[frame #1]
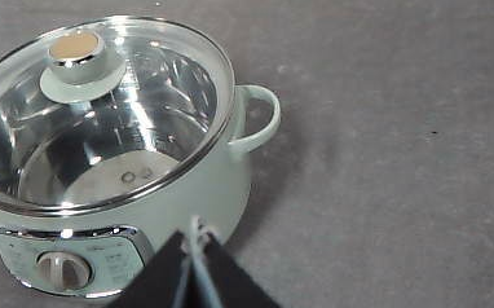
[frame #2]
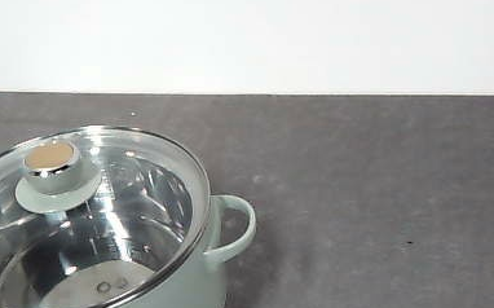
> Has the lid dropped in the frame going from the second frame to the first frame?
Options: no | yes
no
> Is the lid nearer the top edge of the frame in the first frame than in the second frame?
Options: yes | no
yes
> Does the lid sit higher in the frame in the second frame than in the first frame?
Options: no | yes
no
